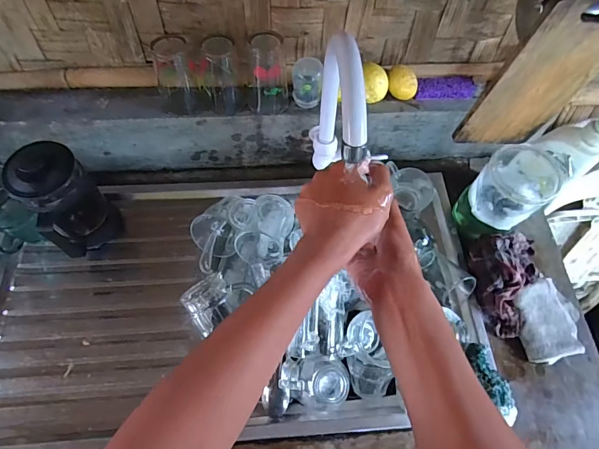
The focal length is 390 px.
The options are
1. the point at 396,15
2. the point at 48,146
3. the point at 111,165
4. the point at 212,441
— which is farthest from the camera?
the point at 111,165

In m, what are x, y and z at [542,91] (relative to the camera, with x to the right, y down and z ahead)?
(0.285, -0.157, 0.453)

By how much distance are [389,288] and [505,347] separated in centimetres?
32.5

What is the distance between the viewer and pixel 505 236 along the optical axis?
23.41 inches

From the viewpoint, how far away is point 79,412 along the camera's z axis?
1.684ft

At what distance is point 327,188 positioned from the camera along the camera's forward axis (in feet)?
1.282

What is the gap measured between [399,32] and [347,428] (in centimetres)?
57.9

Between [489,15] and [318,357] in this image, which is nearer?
[318,357]

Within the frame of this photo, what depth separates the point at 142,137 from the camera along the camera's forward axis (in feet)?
2.050

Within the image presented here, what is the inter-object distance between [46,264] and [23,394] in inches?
8.36

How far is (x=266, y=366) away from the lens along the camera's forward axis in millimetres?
321

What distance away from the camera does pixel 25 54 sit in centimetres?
57.0

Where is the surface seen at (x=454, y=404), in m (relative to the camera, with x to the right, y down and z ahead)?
(0.126, 0.146, 0.312)

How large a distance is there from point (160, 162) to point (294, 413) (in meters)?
0.462

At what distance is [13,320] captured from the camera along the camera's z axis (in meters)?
0.566

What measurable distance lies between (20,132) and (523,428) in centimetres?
85.6

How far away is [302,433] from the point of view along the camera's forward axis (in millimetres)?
515

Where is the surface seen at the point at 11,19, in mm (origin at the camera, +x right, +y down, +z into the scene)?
(-394, -280, 529)

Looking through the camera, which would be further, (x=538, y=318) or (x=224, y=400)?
(x=538, y=318)

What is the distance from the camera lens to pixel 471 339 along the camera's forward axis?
572 mm

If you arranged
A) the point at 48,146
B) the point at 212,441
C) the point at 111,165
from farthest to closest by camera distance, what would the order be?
the point at 111,165 → the point at 48,146 → the point at 212,441

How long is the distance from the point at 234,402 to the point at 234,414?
0.034 feet
